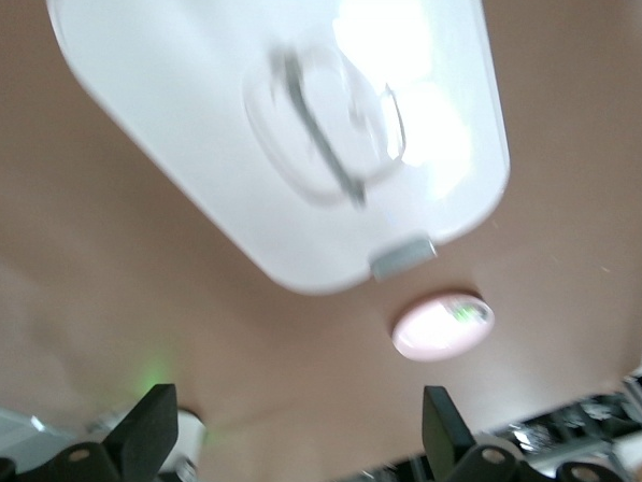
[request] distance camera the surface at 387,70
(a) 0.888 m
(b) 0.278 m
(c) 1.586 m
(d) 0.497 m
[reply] b
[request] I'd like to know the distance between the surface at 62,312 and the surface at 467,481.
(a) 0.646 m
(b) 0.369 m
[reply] a
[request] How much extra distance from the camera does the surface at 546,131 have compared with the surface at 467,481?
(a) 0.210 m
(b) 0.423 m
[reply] b
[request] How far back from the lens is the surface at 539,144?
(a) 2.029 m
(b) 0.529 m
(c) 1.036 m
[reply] b
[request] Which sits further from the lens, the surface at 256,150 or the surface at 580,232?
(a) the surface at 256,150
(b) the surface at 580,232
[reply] b
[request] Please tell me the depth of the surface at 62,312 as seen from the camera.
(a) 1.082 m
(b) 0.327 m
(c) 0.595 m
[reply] c
